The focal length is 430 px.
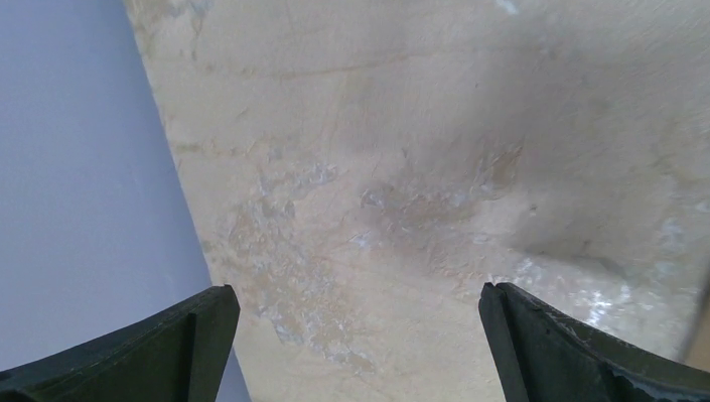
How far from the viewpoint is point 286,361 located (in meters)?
0.270

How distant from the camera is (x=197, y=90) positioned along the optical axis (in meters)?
0.239

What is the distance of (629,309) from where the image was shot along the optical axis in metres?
0.142

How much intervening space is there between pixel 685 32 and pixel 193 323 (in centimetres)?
15.4

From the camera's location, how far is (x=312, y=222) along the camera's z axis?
0.719 feet

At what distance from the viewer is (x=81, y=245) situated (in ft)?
0.877

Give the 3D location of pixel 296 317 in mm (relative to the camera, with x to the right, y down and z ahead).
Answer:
(-33, 68, 250)

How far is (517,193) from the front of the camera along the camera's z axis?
0.505 feet

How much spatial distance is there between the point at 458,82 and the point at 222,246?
180 millimetres

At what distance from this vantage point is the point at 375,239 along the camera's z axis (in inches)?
7.83

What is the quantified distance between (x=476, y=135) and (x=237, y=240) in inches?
6.32

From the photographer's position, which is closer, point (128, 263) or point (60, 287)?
point (60, 287)

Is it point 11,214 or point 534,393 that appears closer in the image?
point 534,393

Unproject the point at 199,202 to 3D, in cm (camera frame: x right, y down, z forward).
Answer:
(-9.3, 0.1, 26.9)

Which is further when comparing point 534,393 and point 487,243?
point 487,243

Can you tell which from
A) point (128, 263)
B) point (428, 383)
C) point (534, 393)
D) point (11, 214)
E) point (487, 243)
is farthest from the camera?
point (128, 263)

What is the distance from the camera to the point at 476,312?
17.9 cm

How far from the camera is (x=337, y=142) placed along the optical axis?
0.195 metres

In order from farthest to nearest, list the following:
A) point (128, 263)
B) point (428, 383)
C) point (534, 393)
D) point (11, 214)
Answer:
1. point (128, 263)
2. point (11, 214)
3. point (428, 383)
4. point (534, 393)

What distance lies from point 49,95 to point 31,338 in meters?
0.136

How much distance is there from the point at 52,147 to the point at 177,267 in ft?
0.341

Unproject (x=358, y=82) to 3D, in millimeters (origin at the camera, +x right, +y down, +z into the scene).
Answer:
(2, -48, 180)

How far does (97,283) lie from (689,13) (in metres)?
0.312
